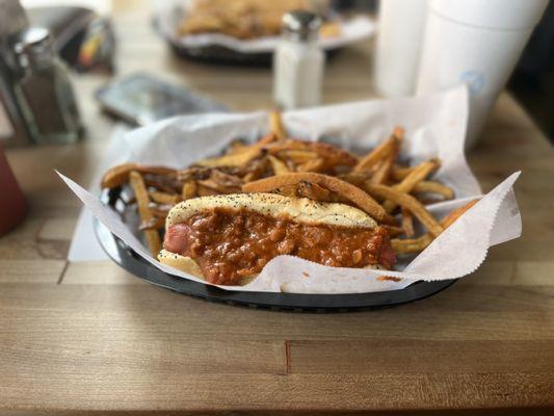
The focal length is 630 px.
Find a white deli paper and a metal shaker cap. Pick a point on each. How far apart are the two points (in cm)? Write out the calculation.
White deli paper: pixel (348, 133), depth ≈ 52.7 cm
Metal shaker cap: pixel (35, 47), depth ≈ 49.7 cm
Difference across the image ≈ 25.7 cm
Depth difference = 52.7 - 49.7 = 3.0 cm
Straight-line distance = √(difference across the image² + depth difference²) = √(25.7² + 3.0²) = 25.9 cm
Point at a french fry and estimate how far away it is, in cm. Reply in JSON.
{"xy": [324, 183], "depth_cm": 42.3}
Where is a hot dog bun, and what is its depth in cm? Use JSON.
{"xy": [264, 208], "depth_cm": 41.5}
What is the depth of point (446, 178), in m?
0.490
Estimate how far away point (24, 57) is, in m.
0.502
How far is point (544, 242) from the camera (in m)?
0.476
